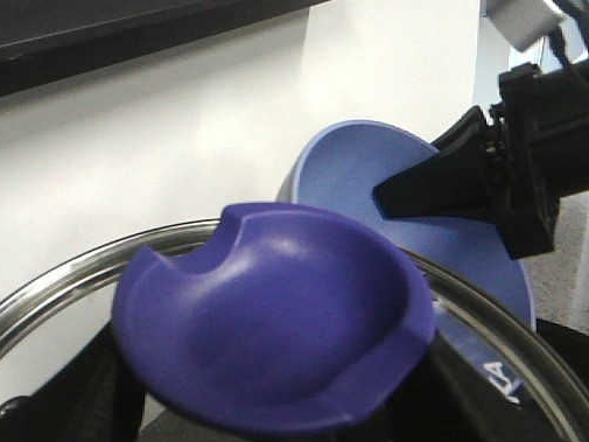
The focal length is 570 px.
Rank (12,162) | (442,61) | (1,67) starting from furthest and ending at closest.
(442,61)
(12,162)
(1,67)

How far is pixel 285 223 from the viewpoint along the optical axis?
0.133 m

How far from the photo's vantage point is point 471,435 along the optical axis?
0.095m

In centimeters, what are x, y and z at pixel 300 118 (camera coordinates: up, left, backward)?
(9.5, -0.5, -52.7)

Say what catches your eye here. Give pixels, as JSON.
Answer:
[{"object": "glass lid", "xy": [5, 321]}]

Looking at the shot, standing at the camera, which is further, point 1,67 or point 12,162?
point 12,162

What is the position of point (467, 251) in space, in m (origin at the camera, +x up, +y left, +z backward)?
(-0.018, -0.101, -0.344)

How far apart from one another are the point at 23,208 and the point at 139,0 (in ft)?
0.461

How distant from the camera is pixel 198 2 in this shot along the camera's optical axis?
314 mm

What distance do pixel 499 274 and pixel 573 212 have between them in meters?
0.455

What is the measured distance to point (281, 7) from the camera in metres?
0.374

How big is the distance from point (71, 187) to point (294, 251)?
0.268 metres

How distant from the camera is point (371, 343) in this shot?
11.3 cm

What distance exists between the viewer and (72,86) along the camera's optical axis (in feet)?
1.109

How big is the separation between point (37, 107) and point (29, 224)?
0.229 ft

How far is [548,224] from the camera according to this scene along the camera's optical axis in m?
0.304

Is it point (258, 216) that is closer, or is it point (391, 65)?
point (258, 216)

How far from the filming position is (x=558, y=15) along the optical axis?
28.2 cm
